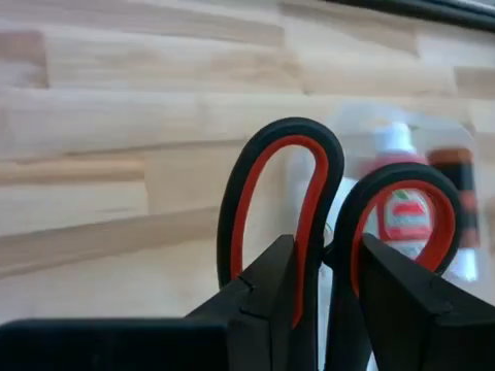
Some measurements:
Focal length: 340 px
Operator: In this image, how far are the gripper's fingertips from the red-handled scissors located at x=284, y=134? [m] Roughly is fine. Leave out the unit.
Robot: 0.04
